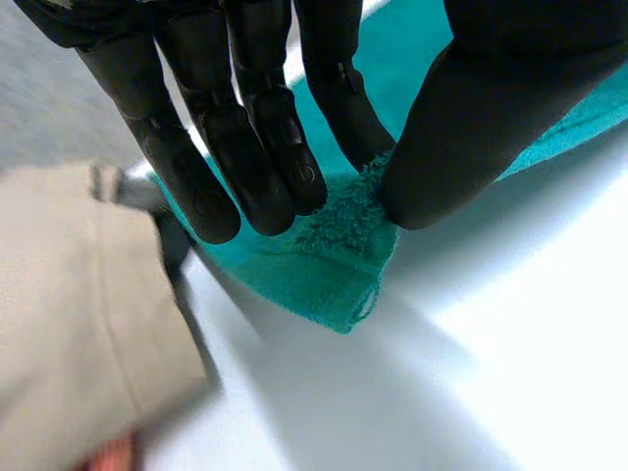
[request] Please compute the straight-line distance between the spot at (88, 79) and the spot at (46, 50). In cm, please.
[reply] 5.2 centimeters
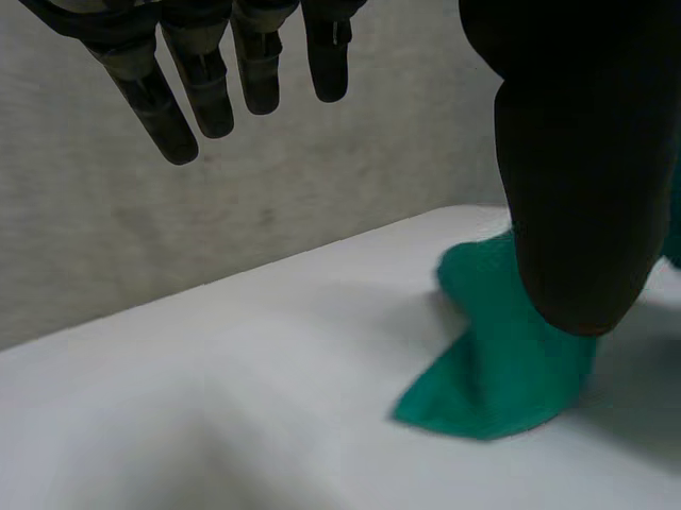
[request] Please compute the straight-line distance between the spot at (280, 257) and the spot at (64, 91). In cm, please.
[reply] 34.5 centimeters
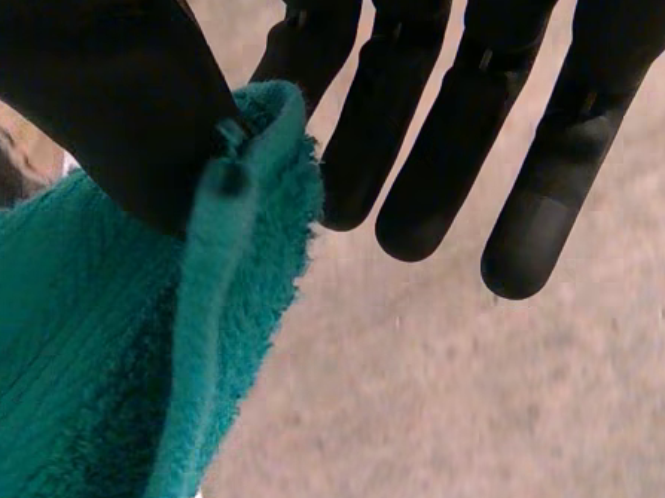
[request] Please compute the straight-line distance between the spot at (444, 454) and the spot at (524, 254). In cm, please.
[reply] 56.8 centimeters
